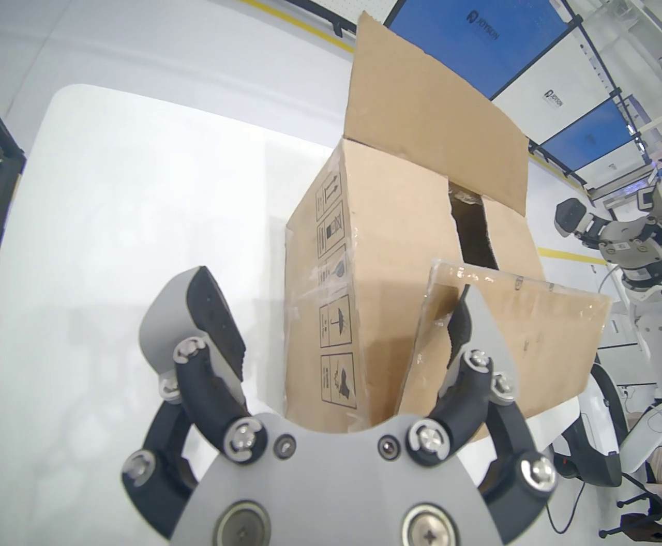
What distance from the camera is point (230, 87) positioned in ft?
3.933

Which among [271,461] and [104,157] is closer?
[271,461]

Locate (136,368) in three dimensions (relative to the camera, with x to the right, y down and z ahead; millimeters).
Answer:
(-182, 87, 215)

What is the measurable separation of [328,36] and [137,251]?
7.552ft

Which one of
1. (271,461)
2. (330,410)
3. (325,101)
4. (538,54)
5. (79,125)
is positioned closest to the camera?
(271,461)

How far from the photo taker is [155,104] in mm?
301

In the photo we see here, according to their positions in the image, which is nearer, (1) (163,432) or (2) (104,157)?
(1) (163,432)

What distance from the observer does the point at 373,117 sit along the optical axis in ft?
0.648

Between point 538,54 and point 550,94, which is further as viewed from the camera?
point 550,94

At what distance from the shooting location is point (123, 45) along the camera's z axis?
0.986 metres

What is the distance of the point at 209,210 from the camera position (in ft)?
0.963

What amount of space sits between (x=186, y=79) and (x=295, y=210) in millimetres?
1325

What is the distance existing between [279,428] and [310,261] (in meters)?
0.181

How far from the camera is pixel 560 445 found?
143.9cm

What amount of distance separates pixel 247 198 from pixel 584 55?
3.619m

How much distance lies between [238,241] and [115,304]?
0.135 metres

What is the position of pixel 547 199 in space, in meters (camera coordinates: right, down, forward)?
(2.745, -0.959, 3.100)

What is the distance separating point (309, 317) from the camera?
0.729ft

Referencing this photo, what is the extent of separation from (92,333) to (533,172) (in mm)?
4304

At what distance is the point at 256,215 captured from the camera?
1.053 ft

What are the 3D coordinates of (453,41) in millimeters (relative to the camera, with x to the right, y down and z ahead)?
(954, -1929, 1914)

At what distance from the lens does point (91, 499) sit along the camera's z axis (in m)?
0.170

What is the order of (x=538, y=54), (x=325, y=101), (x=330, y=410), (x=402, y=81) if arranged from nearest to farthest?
1. (x=330, y=410)
2. (x=402, y=81)
3. (x=325, y=101)
4. (x=538, y=54)
